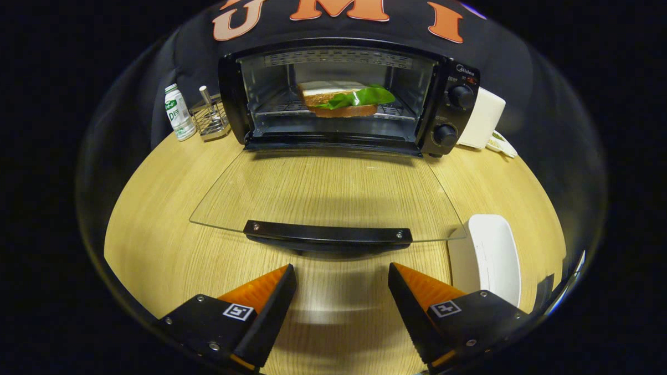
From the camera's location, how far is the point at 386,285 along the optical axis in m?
0.133

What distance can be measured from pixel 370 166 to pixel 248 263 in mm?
203

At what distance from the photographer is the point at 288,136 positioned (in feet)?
0.753

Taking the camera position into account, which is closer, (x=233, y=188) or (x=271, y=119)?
(x=233, y=188)

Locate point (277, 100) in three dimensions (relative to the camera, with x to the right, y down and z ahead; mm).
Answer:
(-103, -183, 285)

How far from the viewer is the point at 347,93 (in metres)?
0.180

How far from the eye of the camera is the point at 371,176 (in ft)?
0.759

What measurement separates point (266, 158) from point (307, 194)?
0.102 metres

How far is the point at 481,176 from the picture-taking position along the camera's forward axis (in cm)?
24.1

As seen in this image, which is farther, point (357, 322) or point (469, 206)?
point (469, 206)

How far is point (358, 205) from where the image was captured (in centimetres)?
19.7

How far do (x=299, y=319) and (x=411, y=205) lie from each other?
18.0cm

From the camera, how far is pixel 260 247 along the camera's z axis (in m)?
0.156

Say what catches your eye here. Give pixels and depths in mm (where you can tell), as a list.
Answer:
- door handle (327, 235): 123 mm
- white plate (491, 257)
- glass door (323, 190)
- toaster oven (348, 96): 179 mm
- wooden table (161, 220)

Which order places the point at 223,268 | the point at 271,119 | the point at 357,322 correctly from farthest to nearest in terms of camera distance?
the point at 271,119 → the point at 223,268 → the point at 357,322

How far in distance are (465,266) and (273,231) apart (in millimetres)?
169

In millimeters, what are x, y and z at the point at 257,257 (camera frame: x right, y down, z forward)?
(-72, 74, 148)

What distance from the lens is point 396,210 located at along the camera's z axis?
193 mm
